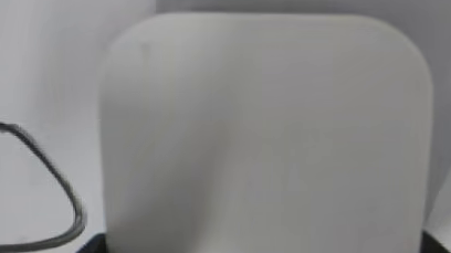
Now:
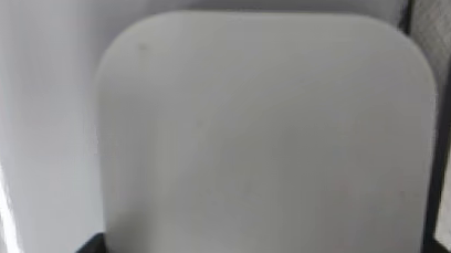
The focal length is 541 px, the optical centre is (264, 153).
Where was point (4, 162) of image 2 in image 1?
out of view
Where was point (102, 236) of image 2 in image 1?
on the gripper
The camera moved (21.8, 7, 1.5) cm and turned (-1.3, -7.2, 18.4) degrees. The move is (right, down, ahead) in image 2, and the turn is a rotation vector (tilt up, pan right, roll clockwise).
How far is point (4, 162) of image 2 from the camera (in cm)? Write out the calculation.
In image 1: out of view, so can't triangulate
Depth by eye ≈ 13.7 cm
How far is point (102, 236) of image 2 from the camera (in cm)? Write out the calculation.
In image 1: it moves with the camera, so can't triangulate
Depth by eye ≈ 11.2 cm
